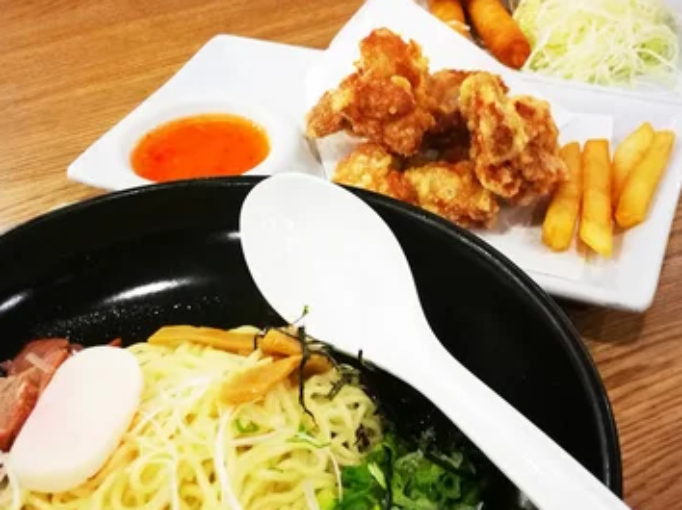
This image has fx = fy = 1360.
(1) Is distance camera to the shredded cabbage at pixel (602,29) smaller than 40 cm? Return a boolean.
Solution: False
